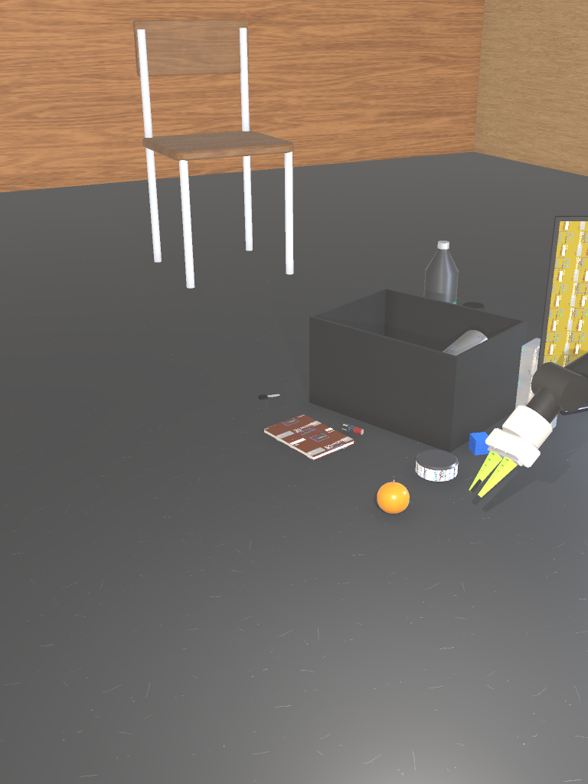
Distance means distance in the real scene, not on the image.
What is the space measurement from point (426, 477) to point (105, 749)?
0.854 meters

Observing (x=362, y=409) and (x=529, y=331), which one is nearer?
(x=362, y=409)

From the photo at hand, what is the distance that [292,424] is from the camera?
1.955 m

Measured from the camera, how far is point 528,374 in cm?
188.3

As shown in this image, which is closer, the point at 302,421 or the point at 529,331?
the point at 302,421

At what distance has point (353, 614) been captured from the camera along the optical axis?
1.350 metres

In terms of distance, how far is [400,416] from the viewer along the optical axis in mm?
1906

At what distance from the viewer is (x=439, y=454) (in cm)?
176.3

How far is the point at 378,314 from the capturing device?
7.210 ft

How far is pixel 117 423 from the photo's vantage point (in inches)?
78.37

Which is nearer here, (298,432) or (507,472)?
(507,472)

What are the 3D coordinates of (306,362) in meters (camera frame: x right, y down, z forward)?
(0.034, -0.080, 2.326)

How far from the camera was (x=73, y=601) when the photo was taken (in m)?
1.386

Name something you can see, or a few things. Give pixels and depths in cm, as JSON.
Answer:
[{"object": "book", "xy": [308, 436], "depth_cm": 189.8}]

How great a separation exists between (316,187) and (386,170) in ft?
2.296

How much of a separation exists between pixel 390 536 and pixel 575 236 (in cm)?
69.9

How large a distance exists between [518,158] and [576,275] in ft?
13.073

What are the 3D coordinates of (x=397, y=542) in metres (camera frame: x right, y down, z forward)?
(0.185, 0.269, 1.533)
